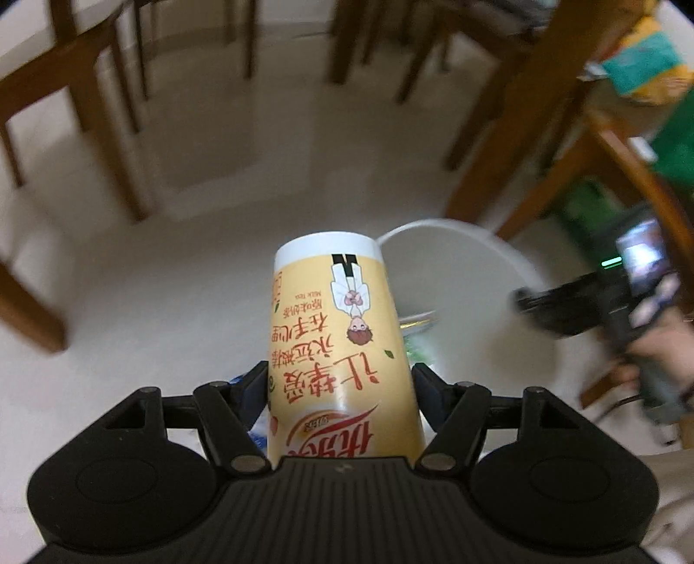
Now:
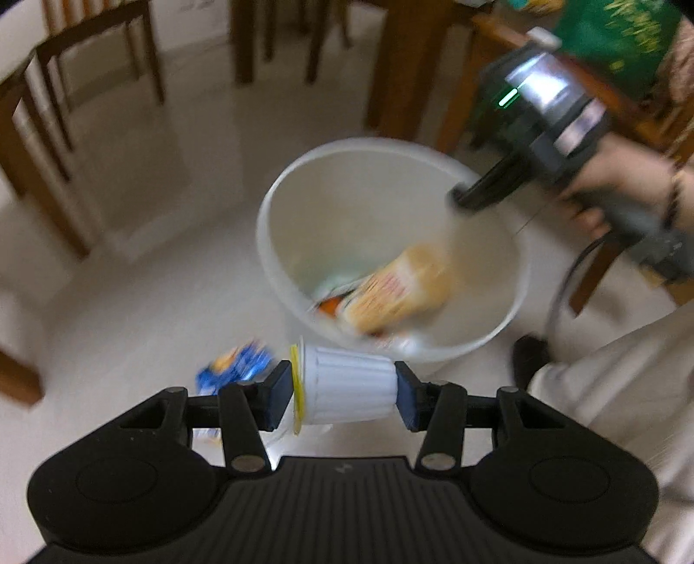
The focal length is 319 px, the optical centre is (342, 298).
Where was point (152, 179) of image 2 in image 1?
[222, 157]
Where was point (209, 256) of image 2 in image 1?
[262, 256]
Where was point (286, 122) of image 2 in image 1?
[368, 137]
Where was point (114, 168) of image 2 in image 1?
[186, 132]
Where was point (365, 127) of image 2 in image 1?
[443, 166]
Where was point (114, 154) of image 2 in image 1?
[189, 117]
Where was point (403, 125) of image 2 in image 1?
[483, 185]
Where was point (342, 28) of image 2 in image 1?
[442, 51]
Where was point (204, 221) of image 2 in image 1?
[266, 219]
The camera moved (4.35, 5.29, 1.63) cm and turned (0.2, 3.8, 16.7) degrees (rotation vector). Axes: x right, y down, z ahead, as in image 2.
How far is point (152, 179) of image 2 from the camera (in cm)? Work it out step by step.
In image 1: (222, 157)
Lens distortion: too large to triangulate
Depth by eye: about 60.7 cm
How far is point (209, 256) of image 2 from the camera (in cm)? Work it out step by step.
In image 1: (262, 256)
Lens distortion: too large to triangulate
Depth by eye: about 53.3 cm
